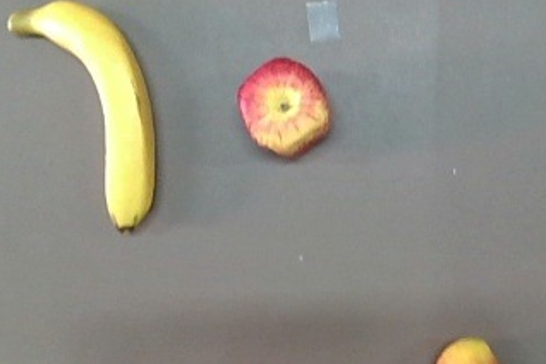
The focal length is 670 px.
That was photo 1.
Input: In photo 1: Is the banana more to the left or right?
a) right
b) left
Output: b
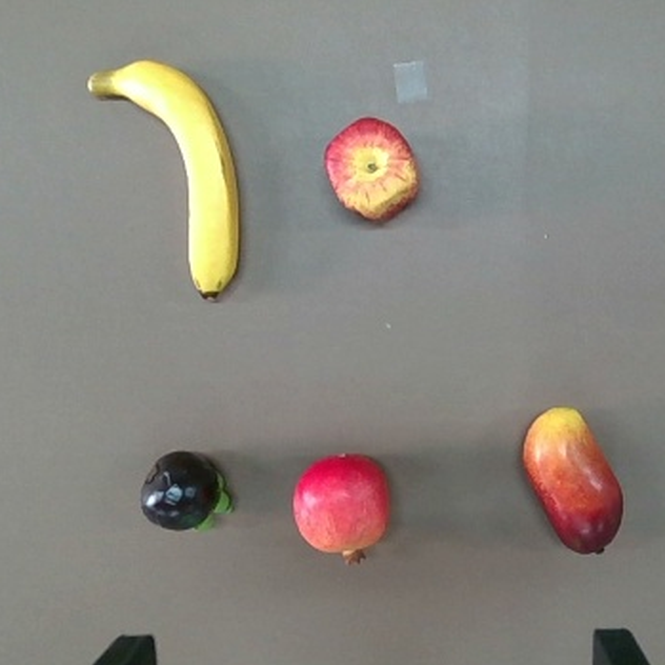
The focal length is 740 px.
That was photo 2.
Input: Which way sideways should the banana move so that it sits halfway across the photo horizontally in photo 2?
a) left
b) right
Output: b
